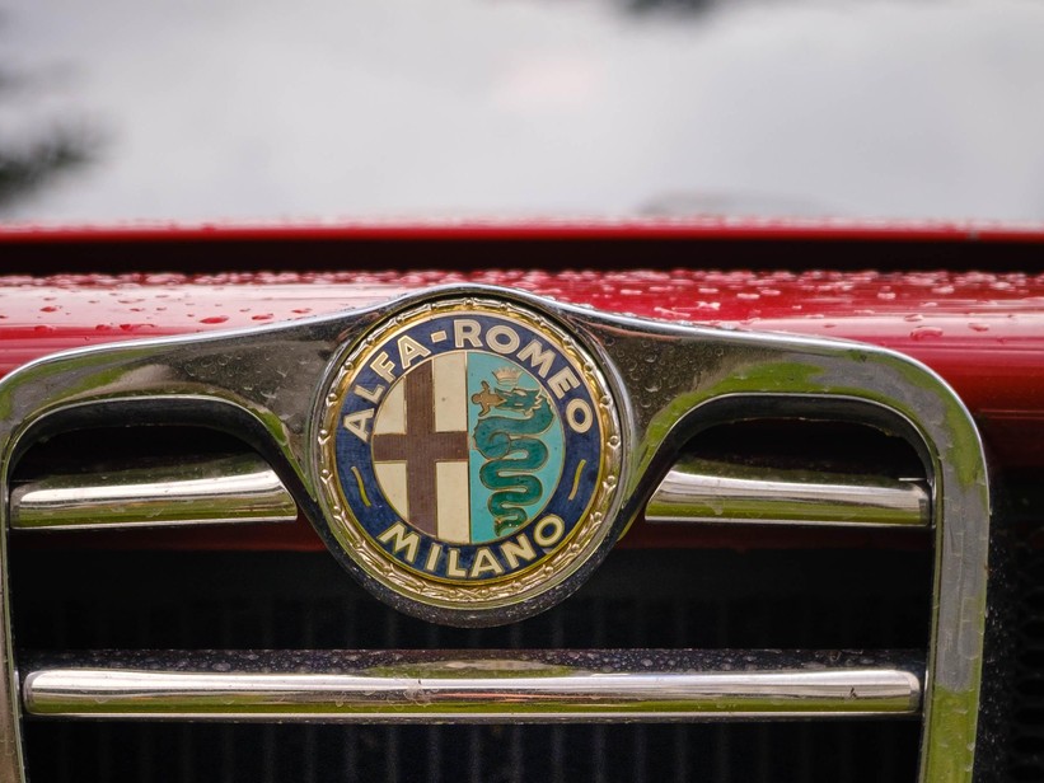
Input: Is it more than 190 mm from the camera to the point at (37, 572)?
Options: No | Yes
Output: Yes
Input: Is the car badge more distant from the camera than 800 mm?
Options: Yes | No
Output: No
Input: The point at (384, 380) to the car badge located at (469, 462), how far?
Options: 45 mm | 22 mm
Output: 22 mm
